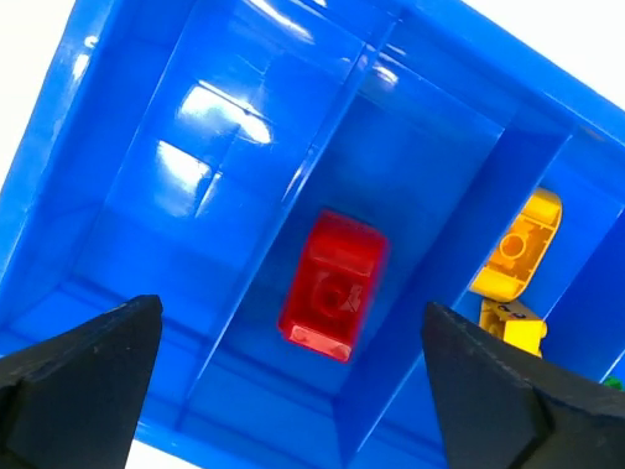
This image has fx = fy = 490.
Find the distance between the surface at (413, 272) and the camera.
10.4 in.

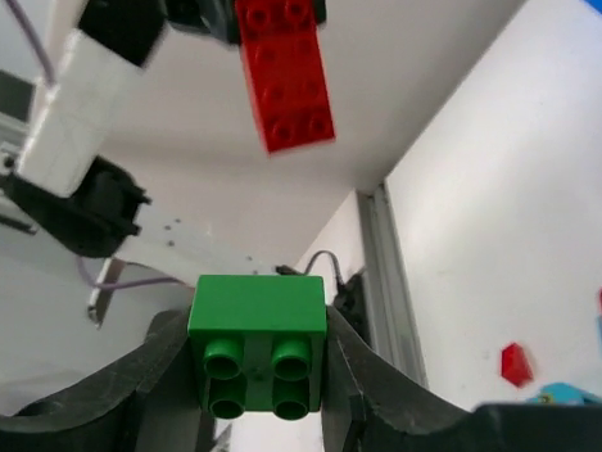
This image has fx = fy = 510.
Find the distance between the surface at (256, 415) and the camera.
36.4 in.

